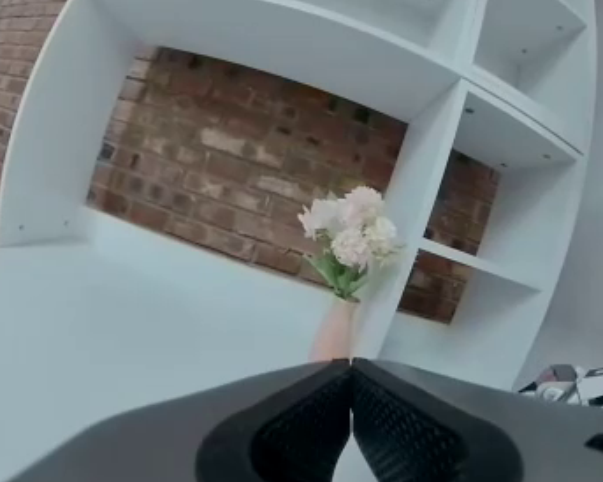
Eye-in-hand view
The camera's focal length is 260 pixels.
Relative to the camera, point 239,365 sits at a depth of 24 in.
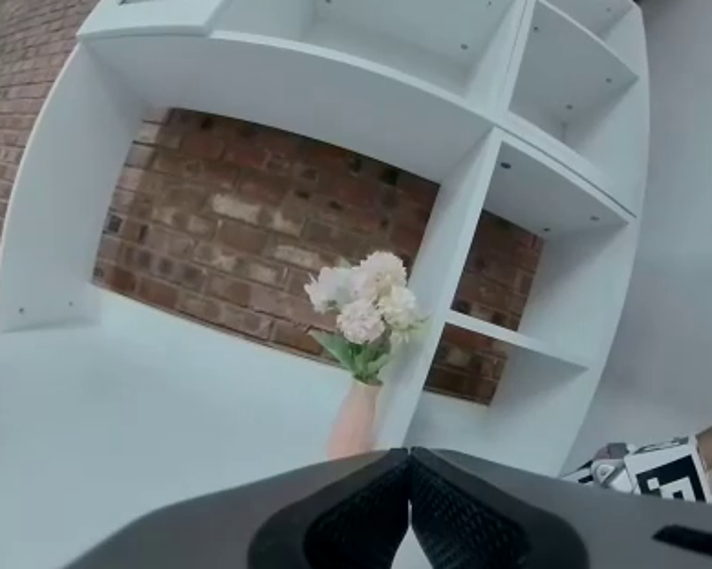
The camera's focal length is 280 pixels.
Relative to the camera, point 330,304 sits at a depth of 12 in.
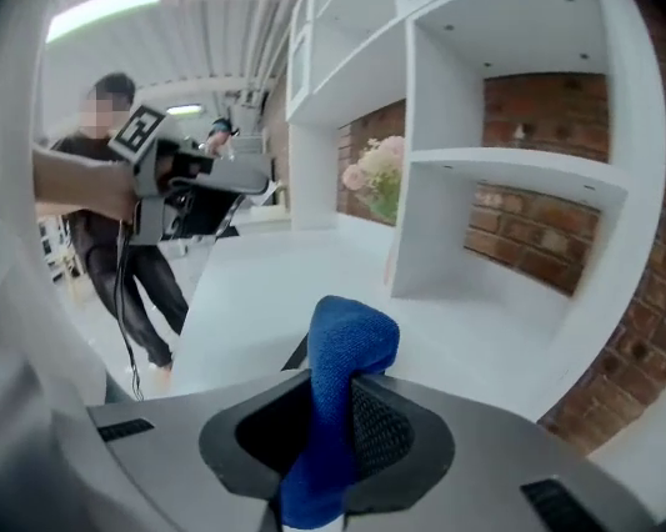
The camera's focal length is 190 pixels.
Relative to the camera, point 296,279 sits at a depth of 16 in.
